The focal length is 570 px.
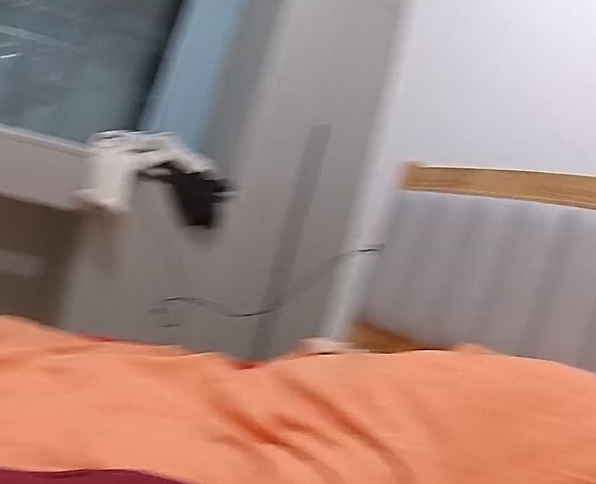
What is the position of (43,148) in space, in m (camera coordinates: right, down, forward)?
(-0.779, -0.320, 1.644)

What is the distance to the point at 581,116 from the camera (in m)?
1.532

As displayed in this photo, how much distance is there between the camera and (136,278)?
5.970 feet

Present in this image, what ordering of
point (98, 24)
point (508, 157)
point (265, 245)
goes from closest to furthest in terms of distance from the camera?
point (508, 157), point (265, 245), point (98, 24)

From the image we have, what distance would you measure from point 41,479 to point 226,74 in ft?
7.404

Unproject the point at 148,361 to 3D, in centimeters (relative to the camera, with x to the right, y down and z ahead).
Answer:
(-18.0, 14.3, 65.9)

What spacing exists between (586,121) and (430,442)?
53.03 inches

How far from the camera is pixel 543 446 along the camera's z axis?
1.812 ft

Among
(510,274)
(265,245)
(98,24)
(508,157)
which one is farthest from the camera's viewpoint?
(98,24)

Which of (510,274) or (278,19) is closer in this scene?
(510,274)

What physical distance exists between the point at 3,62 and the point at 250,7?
1.122 meters

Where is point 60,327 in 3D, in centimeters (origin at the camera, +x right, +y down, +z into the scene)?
(-77.0, 26.2, 172.2)

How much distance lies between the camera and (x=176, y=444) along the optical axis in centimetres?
45.7

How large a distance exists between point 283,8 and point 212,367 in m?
1.794

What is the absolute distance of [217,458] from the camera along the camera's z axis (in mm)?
450

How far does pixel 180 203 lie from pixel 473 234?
95.9cm

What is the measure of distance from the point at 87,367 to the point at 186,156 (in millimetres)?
1476

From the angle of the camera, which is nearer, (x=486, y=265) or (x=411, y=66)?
(x=486, y=265)

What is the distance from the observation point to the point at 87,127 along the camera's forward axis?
99.20 inches

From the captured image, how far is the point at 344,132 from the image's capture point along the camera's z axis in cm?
223.3

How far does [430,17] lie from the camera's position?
7.364ft

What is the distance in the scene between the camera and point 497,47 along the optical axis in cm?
189.1

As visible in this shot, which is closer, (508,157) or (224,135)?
(508,157)
